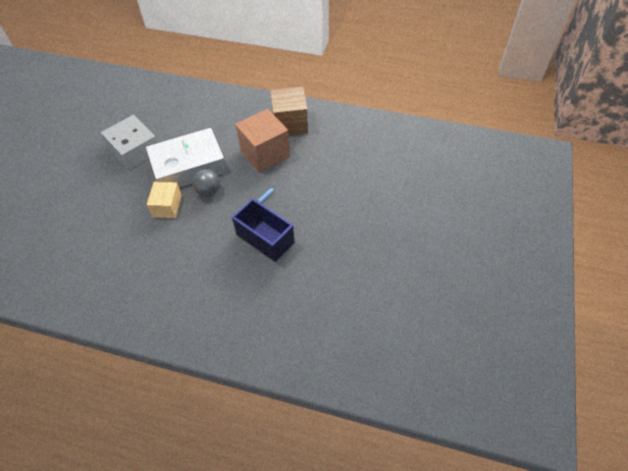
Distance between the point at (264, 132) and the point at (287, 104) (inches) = 3.1 inches
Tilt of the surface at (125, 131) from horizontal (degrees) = 0 deg
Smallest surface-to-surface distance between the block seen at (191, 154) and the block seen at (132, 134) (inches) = 0.4 inches
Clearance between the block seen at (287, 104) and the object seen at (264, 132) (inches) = 0.2 inches
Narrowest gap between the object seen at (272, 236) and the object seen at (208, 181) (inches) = 2.9 inches
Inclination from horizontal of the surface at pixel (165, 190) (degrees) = 0 deg
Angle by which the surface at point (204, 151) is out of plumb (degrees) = 90 deg
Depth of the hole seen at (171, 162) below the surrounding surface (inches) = 0.3 inches
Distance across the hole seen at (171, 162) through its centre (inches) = 1.0 inches
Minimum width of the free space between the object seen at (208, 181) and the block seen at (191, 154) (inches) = 0.3 inches
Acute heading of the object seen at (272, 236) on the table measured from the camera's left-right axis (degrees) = 39 deg
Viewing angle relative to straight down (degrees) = 35 deg
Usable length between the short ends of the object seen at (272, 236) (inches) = 2.9 inches
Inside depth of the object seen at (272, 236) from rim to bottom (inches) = 1.7 inches
